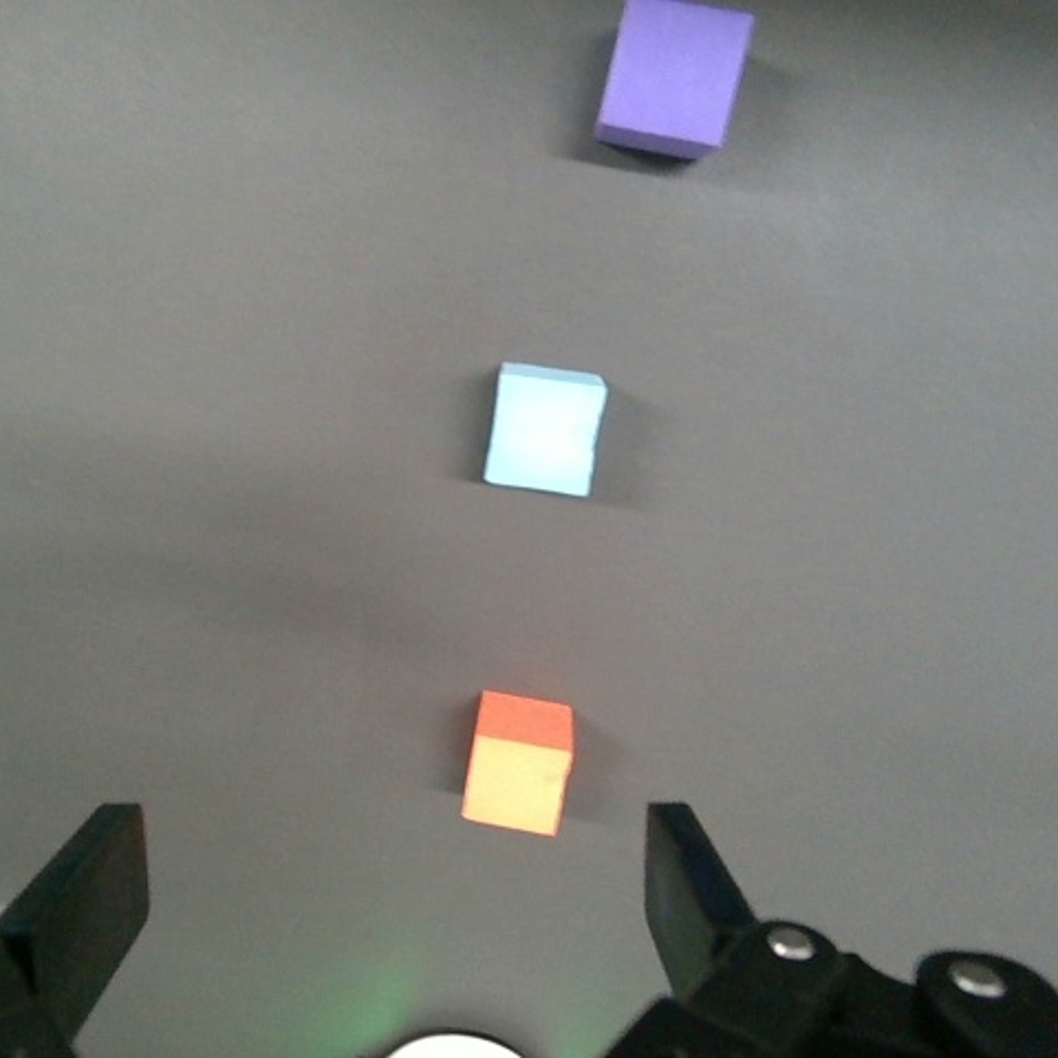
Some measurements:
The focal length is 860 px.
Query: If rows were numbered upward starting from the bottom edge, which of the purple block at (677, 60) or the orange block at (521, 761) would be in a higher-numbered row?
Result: The purple block
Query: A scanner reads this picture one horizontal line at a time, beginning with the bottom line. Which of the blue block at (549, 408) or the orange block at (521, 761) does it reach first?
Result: The orange block
